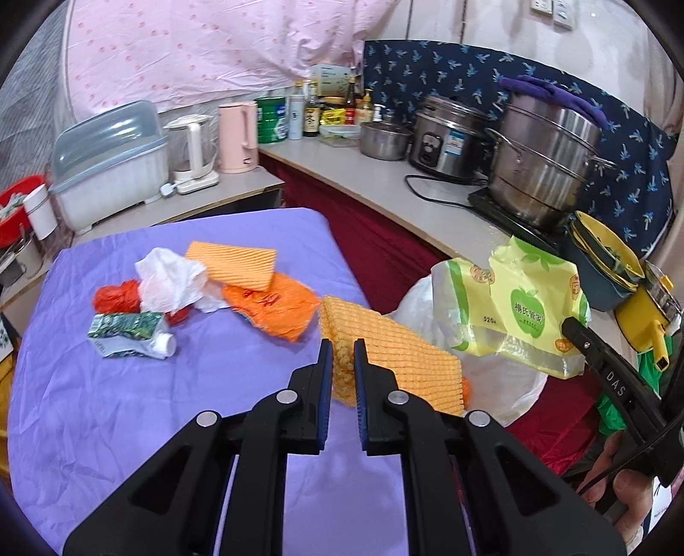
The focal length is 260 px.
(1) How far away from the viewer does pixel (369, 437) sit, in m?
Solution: Close to 0.064 meters.
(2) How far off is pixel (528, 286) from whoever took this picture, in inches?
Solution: It's roughly 7.3 inches from the lens.
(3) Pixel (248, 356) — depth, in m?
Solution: About 0.301 meters.
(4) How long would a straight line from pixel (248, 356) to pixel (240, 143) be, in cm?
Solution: Just about 71.7 centimeters.
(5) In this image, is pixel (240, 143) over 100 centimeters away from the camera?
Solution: Nope.
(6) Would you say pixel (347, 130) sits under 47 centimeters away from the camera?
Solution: Nope.
